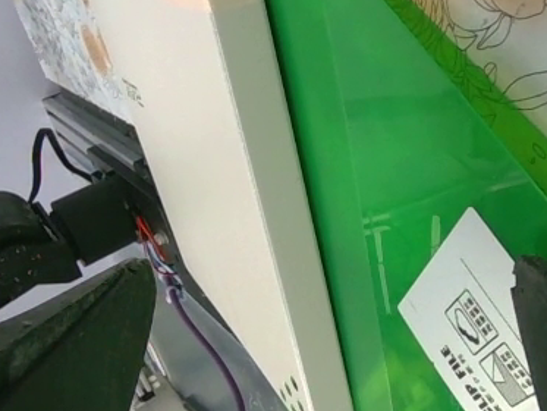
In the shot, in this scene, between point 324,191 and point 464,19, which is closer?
point 464,19

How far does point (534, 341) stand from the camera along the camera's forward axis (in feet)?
0.43

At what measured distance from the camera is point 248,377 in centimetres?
52.9

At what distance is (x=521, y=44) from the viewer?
5.54 inches

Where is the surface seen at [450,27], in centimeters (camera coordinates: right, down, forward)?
(4.6, -4.6, 15.8)

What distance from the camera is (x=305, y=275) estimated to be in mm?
265

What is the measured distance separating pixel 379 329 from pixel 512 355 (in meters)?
0.08

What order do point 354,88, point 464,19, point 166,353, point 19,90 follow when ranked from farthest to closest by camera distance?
point 166,353 → point 19,90 → point 354,88 → point 464,19

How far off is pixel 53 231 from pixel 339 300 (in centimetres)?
33.8

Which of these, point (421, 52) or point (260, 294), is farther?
point (260, 294)

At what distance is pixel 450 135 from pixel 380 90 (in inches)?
1.25

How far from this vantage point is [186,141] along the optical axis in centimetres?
32.0

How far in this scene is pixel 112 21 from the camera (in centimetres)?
38.2

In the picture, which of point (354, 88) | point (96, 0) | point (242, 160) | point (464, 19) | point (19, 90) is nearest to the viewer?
point (464, 19)

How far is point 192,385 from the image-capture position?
2.734 feet

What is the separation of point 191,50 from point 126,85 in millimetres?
181

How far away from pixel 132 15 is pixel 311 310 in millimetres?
175

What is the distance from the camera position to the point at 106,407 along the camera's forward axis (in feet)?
0.41

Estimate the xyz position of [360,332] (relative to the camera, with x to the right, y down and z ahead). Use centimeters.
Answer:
(3.7, 5.3, 26.6)

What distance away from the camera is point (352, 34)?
186 millimetres

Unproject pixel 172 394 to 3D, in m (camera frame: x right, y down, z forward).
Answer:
(-0.154, 0.291, 1.007)

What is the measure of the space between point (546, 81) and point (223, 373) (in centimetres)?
49.6

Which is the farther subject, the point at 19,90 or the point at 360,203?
the point at 19,90
